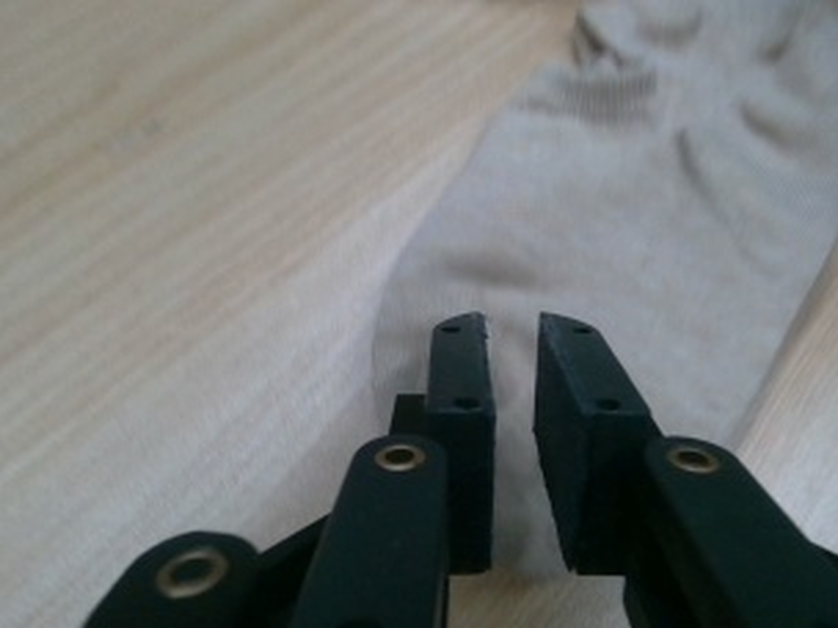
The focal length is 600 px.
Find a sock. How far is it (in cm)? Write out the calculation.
Location: (635, 213)
Edges: (475, 152), (773, 360)
Size in pixels = sqrt((773 - 475)**2 + (360 - 152)**2) = 363 px
Physical size ~ 8.9 cm
Distance from the camera = focal length * physical size / size in pixels = 600 * 8.9 / 363 = 14.7 cm
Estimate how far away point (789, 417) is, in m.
0.127
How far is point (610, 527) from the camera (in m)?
0.077
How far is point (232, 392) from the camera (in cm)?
13.0
